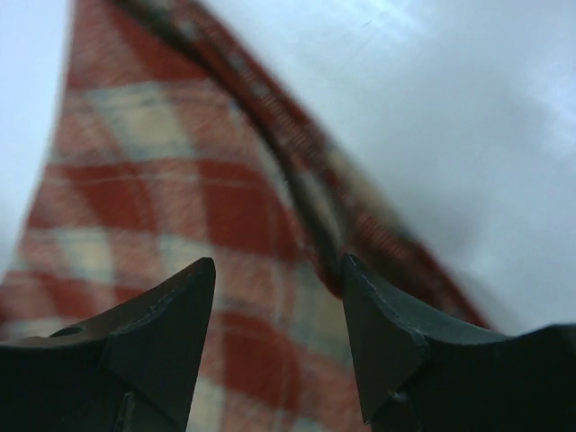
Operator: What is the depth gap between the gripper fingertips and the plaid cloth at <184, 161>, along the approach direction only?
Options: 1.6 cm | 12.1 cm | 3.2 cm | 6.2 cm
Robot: 6.2 cm
